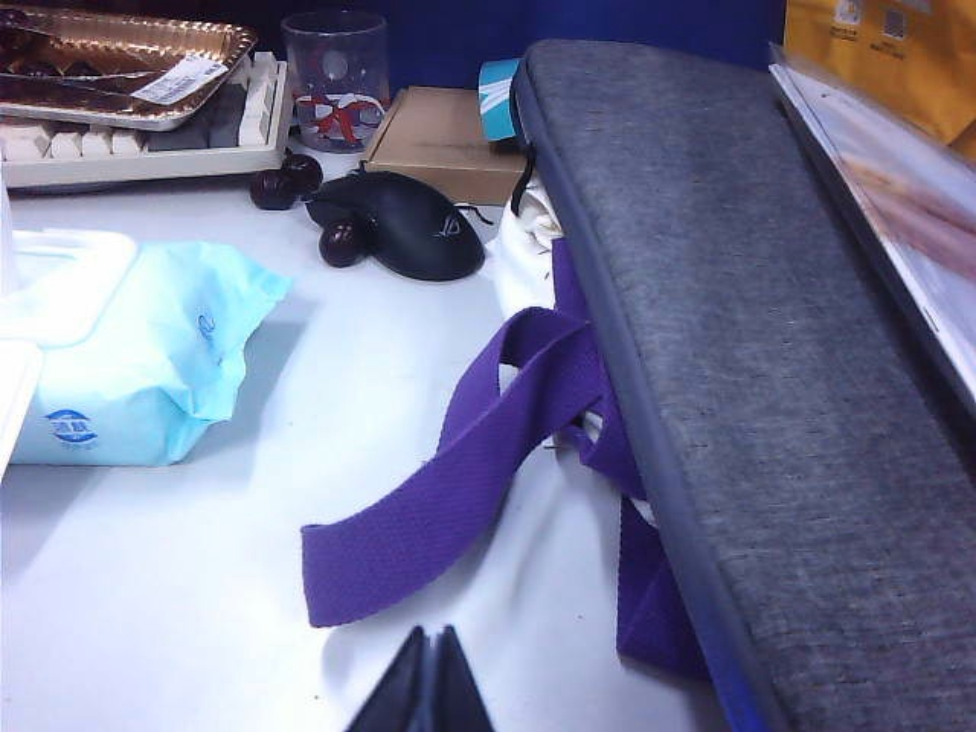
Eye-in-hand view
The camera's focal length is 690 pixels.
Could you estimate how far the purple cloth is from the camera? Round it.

20 cm

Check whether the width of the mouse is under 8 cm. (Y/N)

Y

